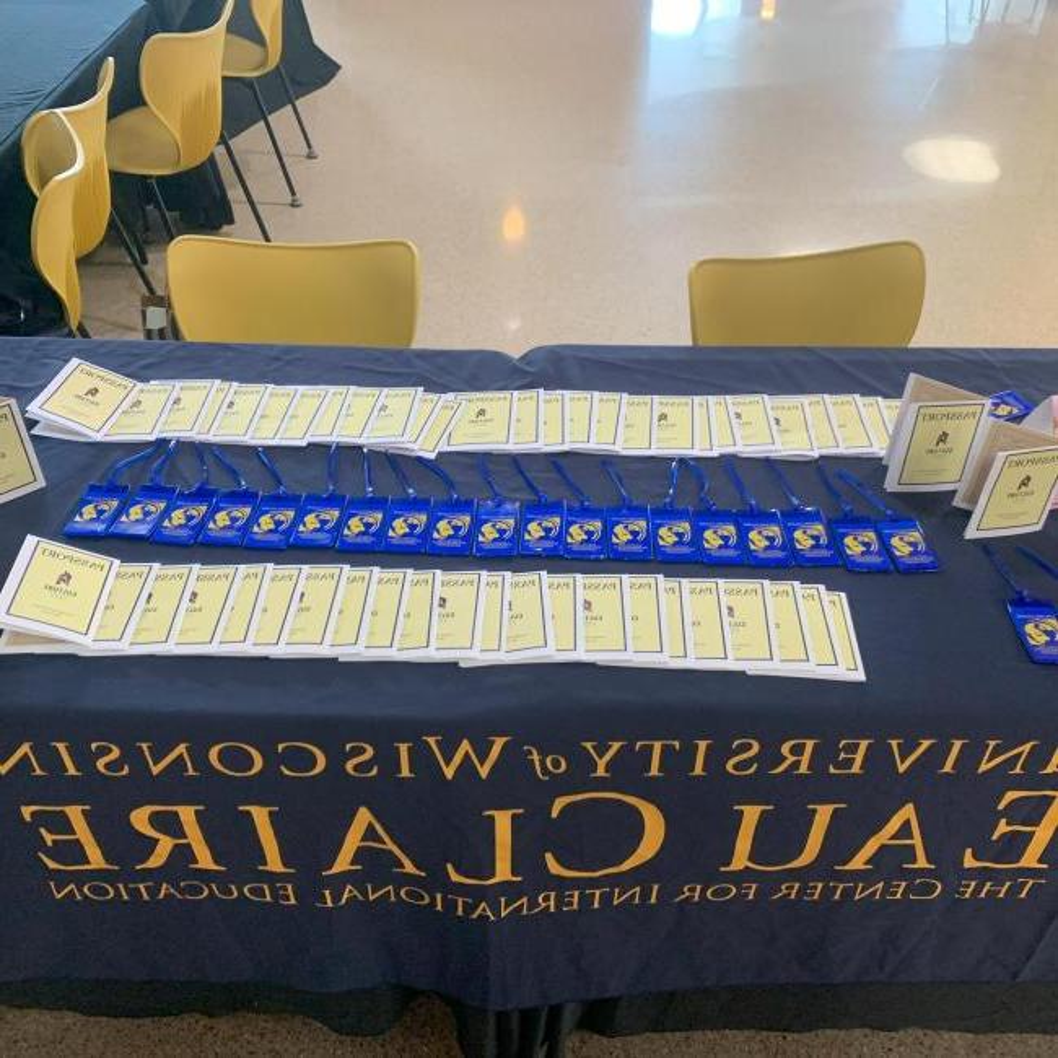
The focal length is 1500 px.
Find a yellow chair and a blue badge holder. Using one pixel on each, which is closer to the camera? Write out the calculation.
Yellow chair: at (293, 292), depth ≈ 258.6 cm
Blue badge holder: at (855, 534), depth ≈ 195.6 cm
Comparison: 195.6 < 258.6
Closer: blue badge holder
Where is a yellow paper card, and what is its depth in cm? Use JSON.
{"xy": [82, 397], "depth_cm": 214.6}
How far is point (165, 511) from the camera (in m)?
1.972
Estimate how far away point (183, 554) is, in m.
1.925
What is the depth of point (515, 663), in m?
1.791
